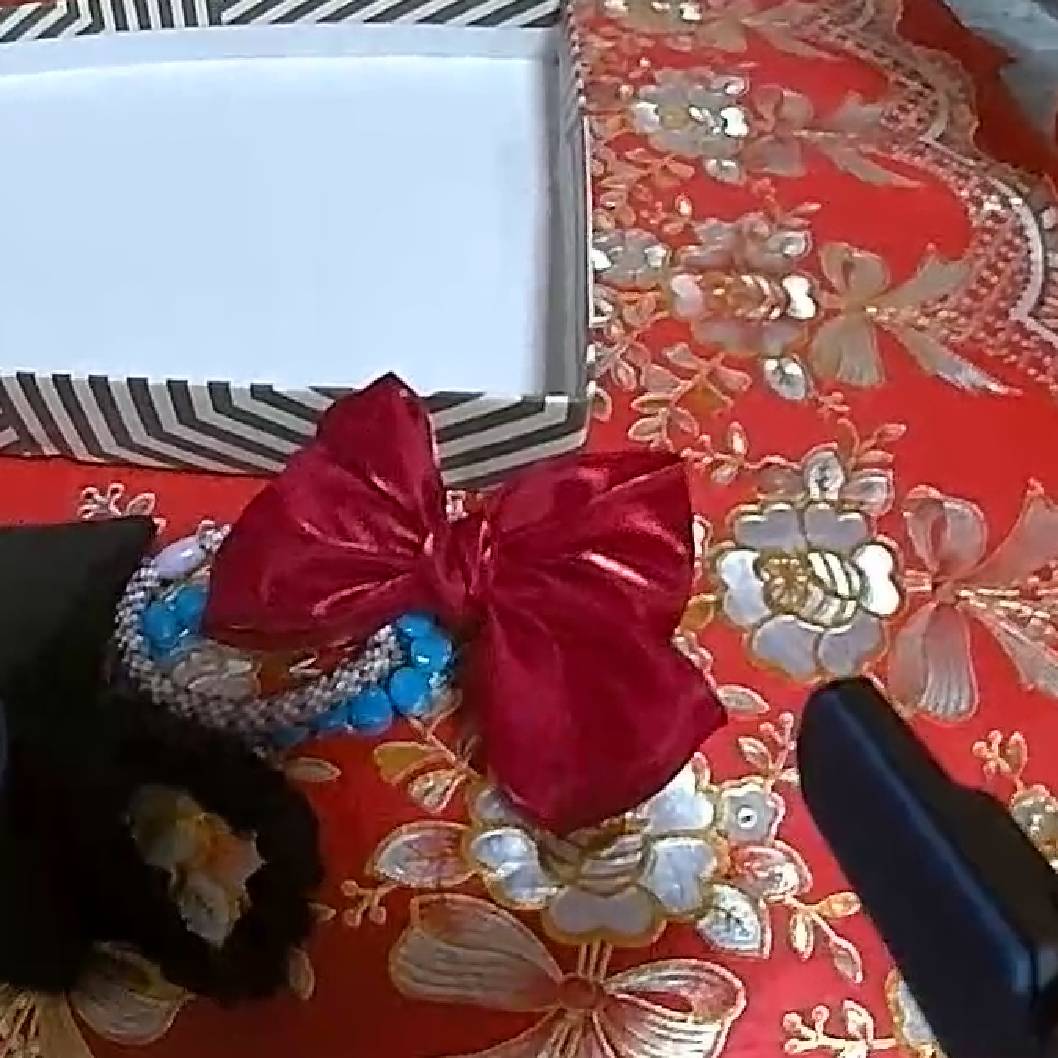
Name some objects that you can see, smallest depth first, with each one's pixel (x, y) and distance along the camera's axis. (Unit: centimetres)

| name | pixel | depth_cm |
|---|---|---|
| dark red bow | [562, 591] | 19.1 |
| colorful beaded bracelet | [404, 669] | 19.9 |

